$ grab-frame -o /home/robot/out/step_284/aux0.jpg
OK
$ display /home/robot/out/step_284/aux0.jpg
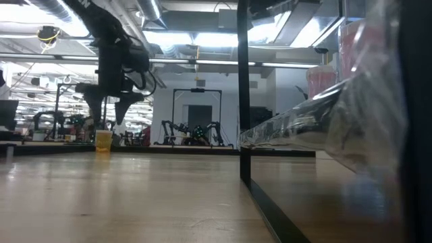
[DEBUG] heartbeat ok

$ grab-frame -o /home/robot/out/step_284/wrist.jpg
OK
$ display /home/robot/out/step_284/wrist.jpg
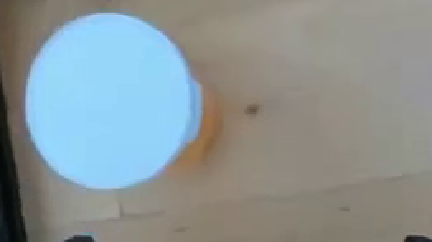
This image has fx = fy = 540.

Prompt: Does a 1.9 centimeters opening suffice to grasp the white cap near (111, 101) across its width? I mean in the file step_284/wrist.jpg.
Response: nope

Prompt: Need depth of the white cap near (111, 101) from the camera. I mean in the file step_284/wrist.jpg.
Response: about 13.5 centimeters

